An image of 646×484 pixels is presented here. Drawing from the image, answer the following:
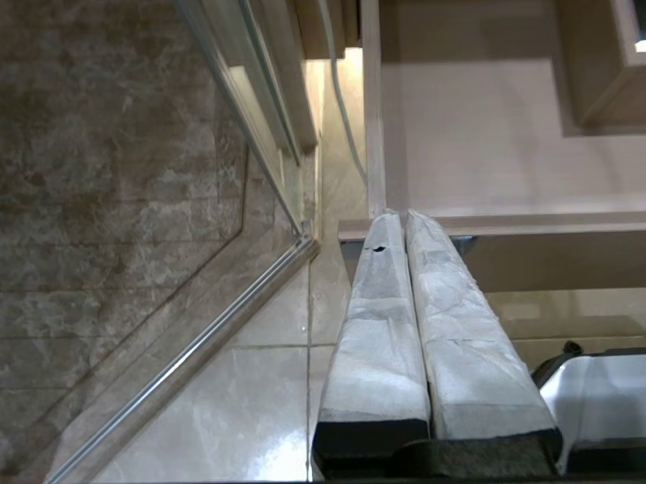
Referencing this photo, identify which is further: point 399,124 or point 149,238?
point 149,238

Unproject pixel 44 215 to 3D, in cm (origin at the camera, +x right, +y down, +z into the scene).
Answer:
(-47.8, -4.5, 80.2)

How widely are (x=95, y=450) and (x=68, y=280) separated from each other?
0.272 meters

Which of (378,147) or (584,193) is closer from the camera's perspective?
(378,147)

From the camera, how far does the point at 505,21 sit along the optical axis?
1.878 ft

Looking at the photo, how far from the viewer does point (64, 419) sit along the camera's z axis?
699 millimetres

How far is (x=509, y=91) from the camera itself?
543mm

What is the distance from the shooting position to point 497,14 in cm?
57.6

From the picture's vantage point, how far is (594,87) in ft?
1.535

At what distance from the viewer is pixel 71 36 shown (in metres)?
0.926

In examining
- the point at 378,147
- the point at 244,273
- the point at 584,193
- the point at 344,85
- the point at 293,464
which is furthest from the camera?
the point at 344,85

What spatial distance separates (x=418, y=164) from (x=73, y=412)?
0.627m

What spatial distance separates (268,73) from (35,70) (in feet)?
2.053

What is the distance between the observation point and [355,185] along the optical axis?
0.802 metres

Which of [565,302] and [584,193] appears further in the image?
[565,302]

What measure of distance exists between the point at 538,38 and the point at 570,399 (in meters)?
0.447

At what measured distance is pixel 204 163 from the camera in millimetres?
819

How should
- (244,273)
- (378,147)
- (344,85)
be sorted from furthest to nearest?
(344,85)
(244,273)
(378,147)

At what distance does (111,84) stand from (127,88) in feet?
0.111

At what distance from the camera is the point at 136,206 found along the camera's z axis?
2.611ft

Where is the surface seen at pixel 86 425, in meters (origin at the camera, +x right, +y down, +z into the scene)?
(-0.350, 0.273, 0.681)

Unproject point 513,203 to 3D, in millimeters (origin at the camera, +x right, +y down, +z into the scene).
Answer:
(217, -43, 498)

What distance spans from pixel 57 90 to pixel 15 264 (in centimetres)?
34.5
